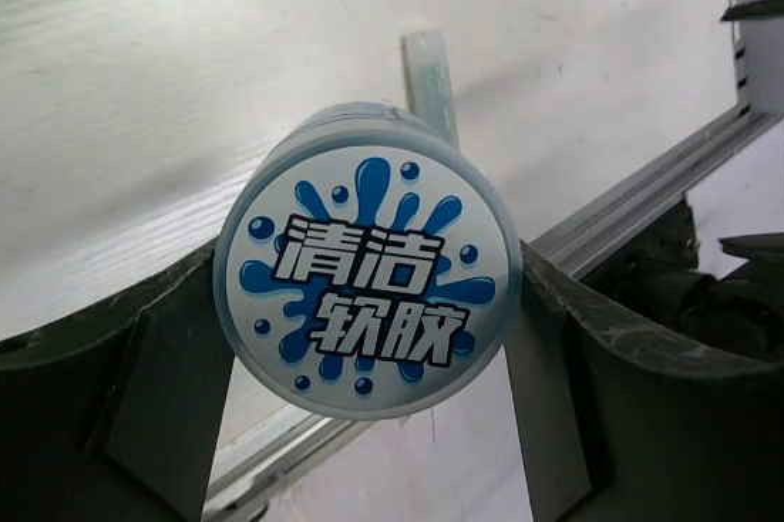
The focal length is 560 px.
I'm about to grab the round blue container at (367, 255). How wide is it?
6.4 centimetres

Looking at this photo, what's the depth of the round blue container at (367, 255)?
11.3 centimetres

